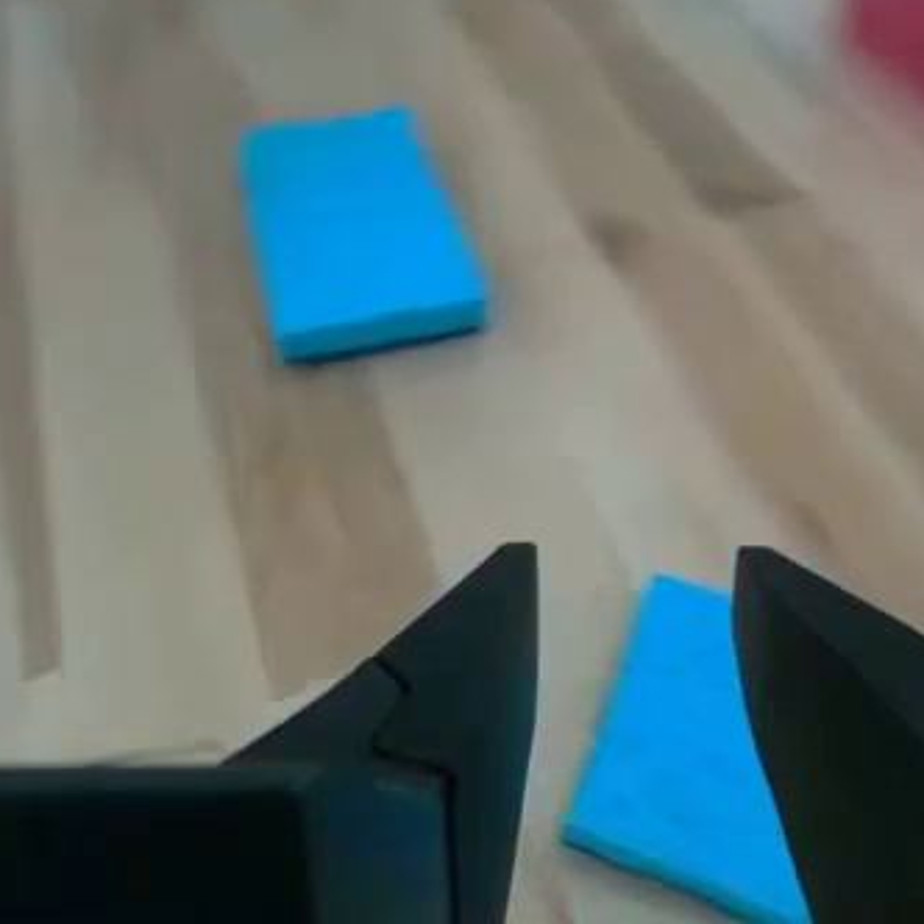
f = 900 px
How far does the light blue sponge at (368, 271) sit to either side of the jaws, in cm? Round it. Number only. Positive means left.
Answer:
7
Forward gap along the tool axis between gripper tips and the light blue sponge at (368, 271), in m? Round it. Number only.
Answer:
0.18
